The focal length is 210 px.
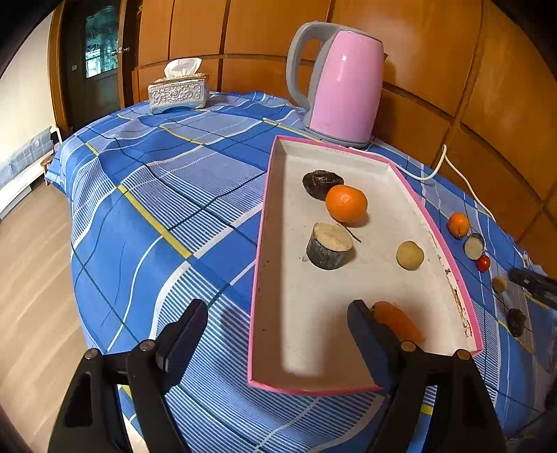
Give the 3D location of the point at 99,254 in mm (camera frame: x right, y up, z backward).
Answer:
(-199, -13, -179)

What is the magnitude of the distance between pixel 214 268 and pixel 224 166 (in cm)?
16.1

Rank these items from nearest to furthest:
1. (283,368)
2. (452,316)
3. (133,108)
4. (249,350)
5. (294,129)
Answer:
(249,350), (283,368), (452,316), (294,129), (133,108)

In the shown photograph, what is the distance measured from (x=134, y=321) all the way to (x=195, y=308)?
0.113m

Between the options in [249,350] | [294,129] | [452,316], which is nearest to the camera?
[249,350]

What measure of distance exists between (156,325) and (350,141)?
1.322 feet

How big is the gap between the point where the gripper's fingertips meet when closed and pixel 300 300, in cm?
2.3

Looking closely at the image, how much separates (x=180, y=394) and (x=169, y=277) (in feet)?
0.288

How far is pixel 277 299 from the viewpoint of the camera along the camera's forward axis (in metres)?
0.144

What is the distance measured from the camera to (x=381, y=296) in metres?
0.155

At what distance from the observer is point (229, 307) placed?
0.136 metres

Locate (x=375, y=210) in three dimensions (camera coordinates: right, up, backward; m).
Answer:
(0.116, 0.037, -0.233)

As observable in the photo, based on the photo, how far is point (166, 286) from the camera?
5.70 inches

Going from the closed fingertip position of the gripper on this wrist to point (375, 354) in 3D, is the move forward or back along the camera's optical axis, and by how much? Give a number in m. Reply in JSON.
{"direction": "back", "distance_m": 0.058}

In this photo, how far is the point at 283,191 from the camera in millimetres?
230

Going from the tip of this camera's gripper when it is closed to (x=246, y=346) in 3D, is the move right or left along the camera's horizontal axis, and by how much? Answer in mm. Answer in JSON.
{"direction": "left", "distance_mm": 19}

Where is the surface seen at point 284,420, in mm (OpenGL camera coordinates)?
(5, -115, -103)

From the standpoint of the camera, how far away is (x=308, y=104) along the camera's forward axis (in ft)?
1.104

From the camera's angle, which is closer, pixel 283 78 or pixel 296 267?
pixel 296 267

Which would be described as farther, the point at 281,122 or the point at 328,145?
the point at 281,122

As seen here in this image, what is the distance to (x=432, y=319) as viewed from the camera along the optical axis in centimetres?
14.3

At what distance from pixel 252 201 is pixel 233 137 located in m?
0.192

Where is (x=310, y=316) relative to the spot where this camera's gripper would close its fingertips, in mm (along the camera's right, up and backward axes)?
(23, -16, -7)

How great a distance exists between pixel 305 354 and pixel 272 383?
0.031 meters

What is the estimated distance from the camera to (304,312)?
0.139 m

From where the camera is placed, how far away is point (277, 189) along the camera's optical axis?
0.744ft
